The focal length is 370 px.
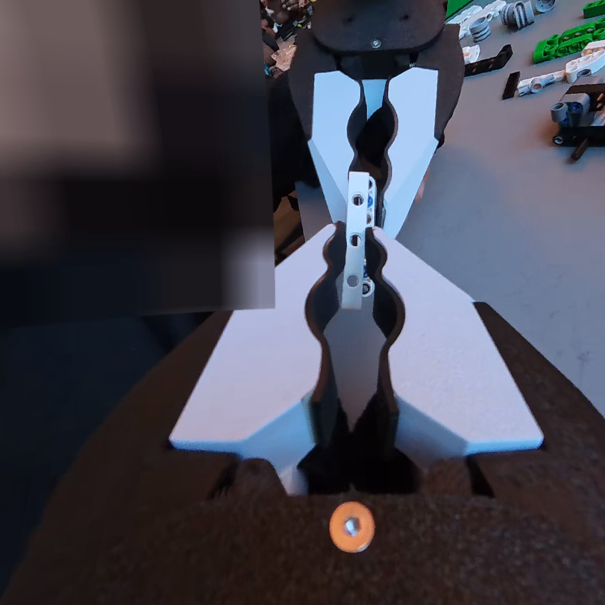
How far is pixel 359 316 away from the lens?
224 millimetres

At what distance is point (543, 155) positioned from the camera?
0.201 meters

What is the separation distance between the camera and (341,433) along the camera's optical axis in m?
0.187

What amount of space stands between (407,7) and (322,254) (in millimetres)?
166

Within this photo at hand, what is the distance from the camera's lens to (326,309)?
0.105m

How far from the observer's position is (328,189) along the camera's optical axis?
17.7 cm

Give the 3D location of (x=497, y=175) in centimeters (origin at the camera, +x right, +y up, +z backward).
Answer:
(12.6, 8.2, -21.5)

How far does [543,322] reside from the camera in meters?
0.151

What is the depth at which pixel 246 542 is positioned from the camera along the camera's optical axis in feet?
0.174

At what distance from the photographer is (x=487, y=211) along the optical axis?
0.673 feet

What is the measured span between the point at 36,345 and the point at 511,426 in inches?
11.36

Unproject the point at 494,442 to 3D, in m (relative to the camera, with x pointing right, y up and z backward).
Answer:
(0.033, -0.023, -0.062)

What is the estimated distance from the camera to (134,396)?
79 mm

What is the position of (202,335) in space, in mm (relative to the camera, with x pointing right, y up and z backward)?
(-22, -7, -91)
